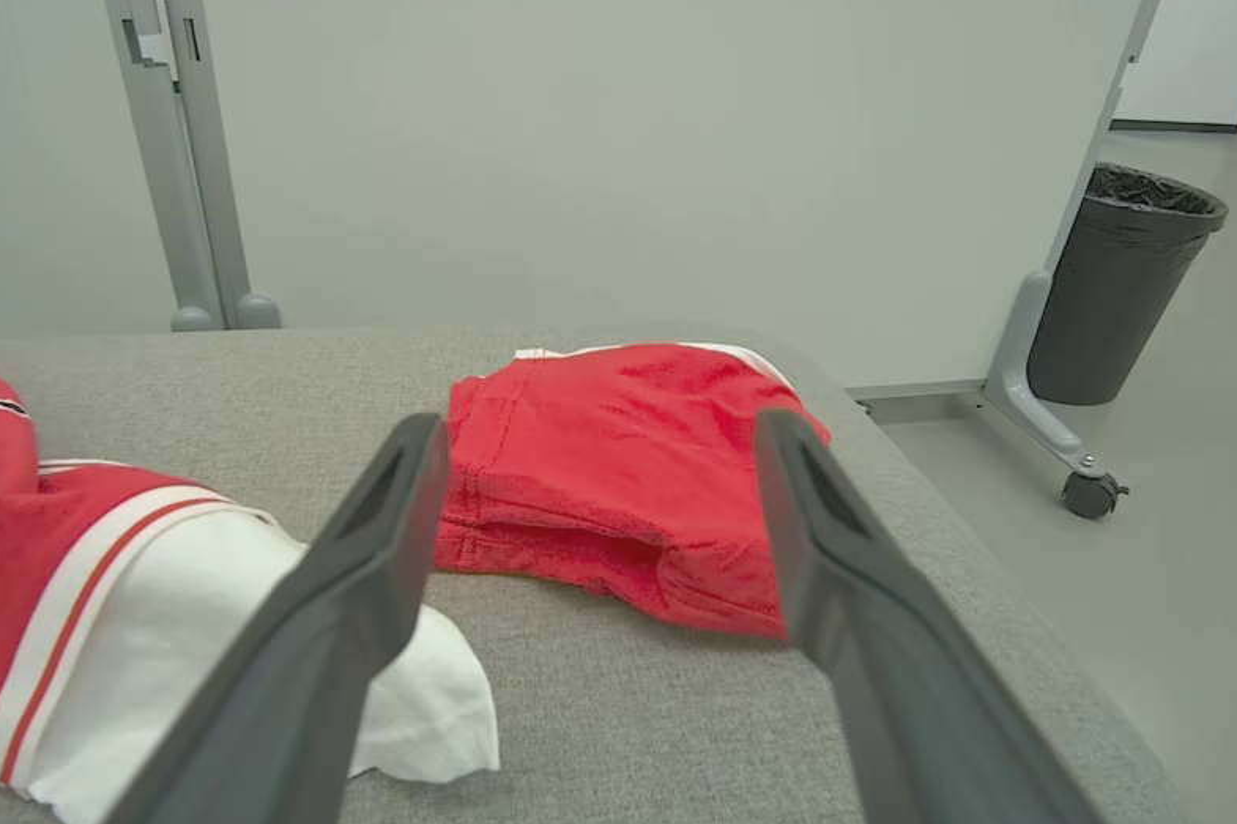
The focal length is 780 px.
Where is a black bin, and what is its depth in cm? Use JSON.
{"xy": [1144, 222], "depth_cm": 96.6}
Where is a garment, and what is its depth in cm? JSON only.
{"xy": [605, 503], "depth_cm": 26.9}
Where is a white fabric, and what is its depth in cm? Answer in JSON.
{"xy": [199, 577], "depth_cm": 20.7}
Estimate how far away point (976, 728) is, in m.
0.06
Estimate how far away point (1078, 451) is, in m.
0.94
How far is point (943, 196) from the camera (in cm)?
87.8
